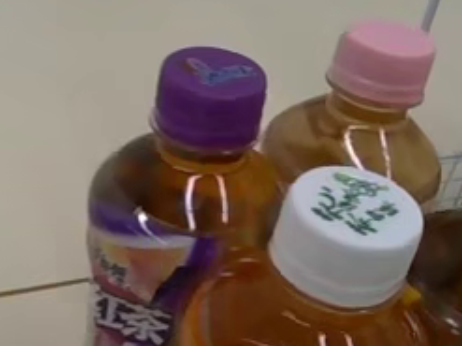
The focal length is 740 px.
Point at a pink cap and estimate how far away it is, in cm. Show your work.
Position in the image: (382, 66)
Edges: (337, 50), (427, 73)
Size in the image = √((427 − 337)² + (73 − 50)²) = 93 px
Real size ≈ 2.8 cm
Depth = focal length × real size ÷ size in the image = 740 × 2.8 ÷ 93 = 22.3 cm
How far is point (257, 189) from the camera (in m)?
0.21
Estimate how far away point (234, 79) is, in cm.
19.2
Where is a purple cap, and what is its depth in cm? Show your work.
Position in the image: (210, 94)
Edges: (158, 90), (262, 107)
Size in the image = √((262 − 158)² + (107 − 90)²) = 105 px
Real size ≈ 2.7 cm
Depth = focal length × real size ÷ size in the image = 740 × 2.7 ÷ 105 = 19.0 cm
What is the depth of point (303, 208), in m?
0.15
